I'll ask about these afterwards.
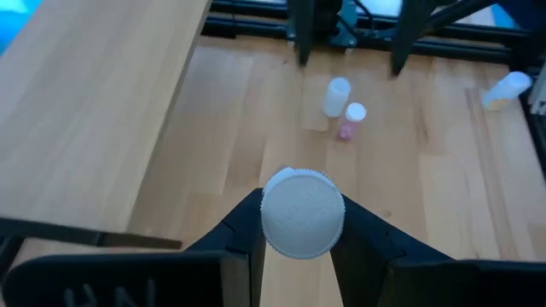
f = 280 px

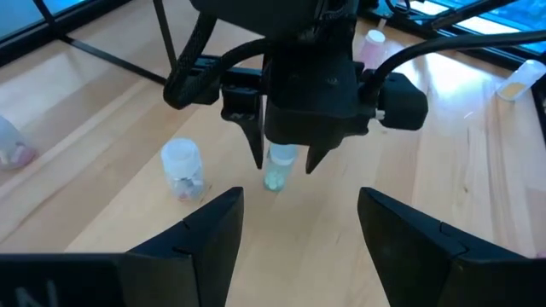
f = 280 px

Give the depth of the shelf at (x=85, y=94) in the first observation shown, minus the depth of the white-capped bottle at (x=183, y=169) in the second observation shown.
4.1 cm
